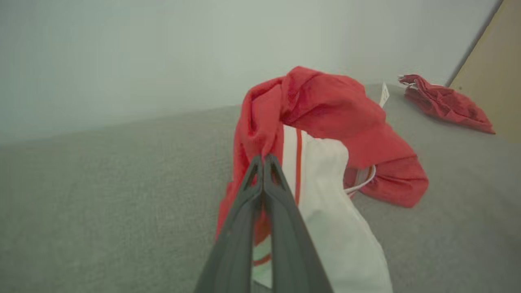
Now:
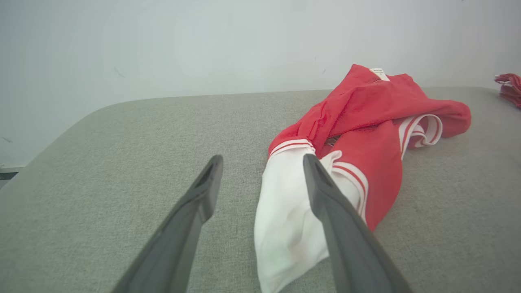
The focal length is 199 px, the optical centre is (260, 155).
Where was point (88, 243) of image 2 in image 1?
out of view
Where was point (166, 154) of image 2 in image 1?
out of view
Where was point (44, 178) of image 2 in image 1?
out of view
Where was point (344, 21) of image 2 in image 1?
[228, 13]
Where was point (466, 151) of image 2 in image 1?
[394, 226]
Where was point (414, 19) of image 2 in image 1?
[312, 13]
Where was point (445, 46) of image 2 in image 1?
[344, 44]
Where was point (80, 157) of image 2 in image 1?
out of view
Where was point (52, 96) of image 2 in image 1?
out of view
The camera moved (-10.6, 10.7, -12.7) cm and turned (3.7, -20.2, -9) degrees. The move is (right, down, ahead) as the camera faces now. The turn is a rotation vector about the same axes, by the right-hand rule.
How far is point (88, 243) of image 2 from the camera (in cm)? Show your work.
Same point in image 1: out of view, so can't triangulate
Depth by eye ≈ 17.1 cm
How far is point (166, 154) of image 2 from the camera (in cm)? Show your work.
Same point in image 1: out of view, so can't triangulate
Depth by eye ≈ 25.5 cm
